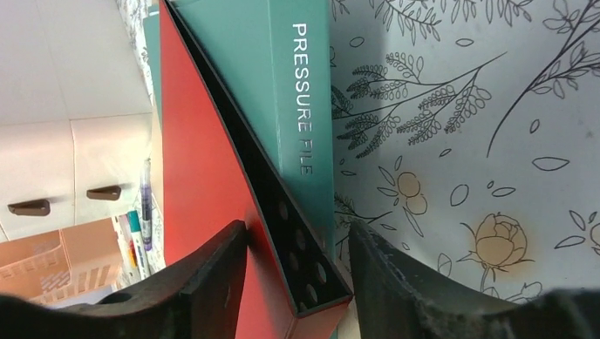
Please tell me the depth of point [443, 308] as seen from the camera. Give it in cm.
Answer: 6.1 cm
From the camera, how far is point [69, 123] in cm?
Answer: 34.5 cm
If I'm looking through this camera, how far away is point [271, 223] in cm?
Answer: 14.3 cm
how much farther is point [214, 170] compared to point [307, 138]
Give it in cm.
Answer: 3.9 cm
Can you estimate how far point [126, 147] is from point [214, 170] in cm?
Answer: 26.5 cm
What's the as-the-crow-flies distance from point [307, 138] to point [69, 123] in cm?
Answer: 29.9 cm
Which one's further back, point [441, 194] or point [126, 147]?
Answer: point [126, 147]
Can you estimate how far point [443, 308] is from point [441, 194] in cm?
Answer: 8.0 cm
